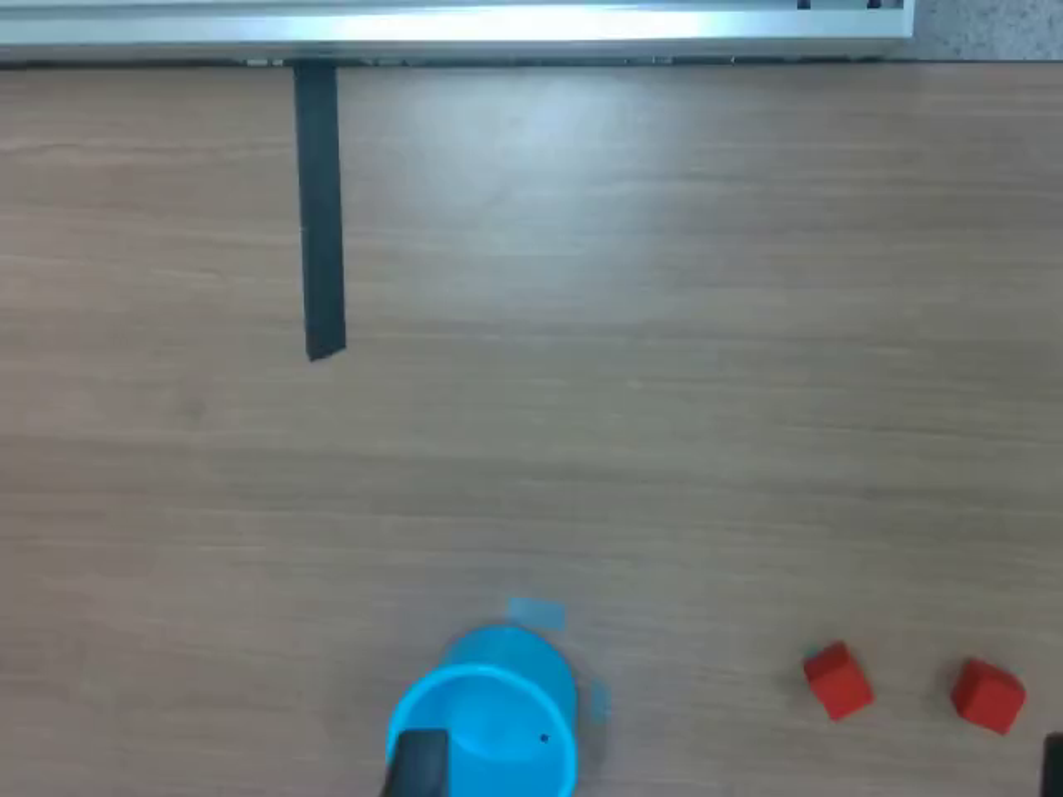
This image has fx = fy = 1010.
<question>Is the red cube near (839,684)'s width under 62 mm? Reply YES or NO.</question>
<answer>YES.</answer>
